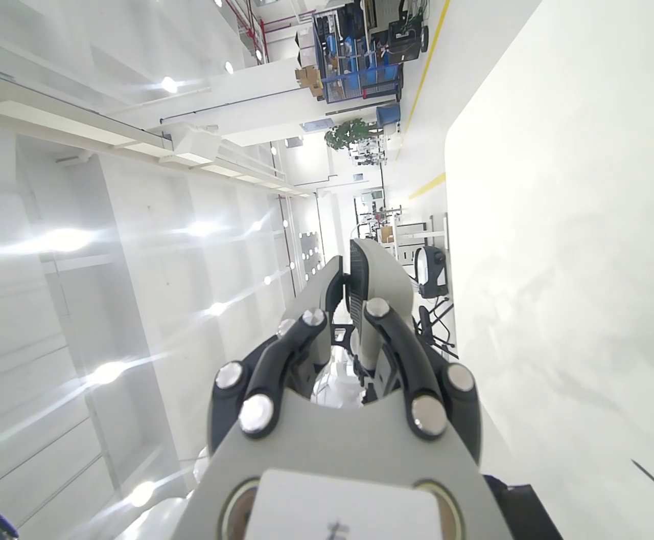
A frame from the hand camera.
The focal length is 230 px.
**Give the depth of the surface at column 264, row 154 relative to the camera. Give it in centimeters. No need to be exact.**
659 cm, roughly.

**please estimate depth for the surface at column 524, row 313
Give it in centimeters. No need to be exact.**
Roughly 29 cm.

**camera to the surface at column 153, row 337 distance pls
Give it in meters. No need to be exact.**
Looks like 3.66 m.

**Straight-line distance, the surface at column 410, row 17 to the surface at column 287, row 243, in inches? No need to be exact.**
It comes to 225 in.

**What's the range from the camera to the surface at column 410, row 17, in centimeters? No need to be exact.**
291 cm, roughly.

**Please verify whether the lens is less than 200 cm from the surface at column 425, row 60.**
no

